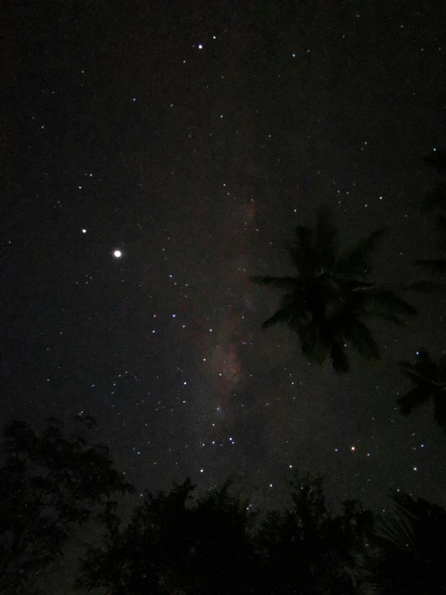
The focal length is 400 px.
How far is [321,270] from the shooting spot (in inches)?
324

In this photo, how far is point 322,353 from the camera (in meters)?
8.64

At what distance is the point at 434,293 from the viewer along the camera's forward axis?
24.9 ft

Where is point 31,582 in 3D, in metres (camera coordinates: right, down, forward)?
(-4.86, 7.25, 10.11)

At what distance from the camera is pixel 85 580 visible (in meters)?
9.80

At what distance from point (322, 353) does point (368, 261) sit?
219 cm

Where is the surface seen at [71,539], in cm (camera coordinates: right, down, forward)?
(-394, 628, 1031)

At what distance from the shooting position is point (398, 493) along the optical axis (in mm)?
5527

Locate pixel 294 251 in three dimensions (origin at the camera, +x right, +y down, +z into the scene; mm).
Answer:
(1470, -947, 8203)

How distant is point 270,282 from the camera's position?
27.5ft

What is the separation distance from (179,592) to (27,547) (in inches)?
157

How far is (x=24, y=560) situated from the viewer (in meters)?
9.92

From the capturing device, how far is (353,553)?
9742mm

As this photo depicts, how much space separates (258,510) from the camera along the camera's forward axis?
10.2m
